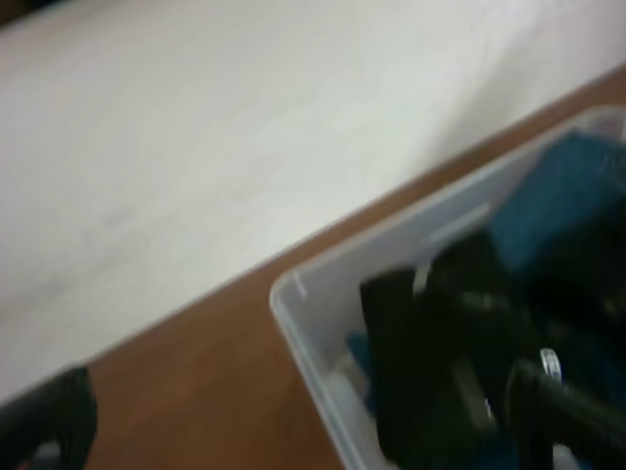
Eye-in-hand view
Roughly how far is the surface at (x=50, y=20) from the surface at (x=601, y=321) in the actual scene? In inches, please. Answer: Best guess: 21.1 in.
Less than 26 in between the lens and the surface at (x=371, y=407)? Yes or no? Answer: Yes.
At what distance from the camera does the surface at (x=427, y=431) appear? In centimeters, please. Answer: Maybe 26.1 cm.
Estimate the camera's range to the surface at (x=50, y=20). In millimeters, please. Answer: 406 mm.
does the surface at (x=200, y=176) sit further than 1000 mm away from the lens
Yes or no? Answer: No.
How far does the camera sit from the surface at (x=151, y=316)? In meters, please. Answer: The camera is 0.602 m from the surface at (x=151, y=316).
